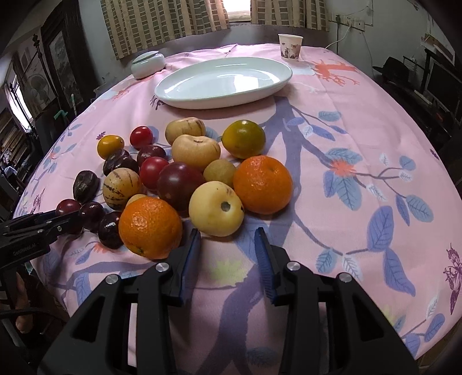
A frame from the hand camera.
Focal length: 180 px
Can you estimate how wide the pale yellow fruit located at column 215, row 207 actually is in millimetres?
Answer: 37
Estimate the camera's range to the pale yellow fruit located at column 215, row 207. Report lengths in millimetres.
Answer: 109
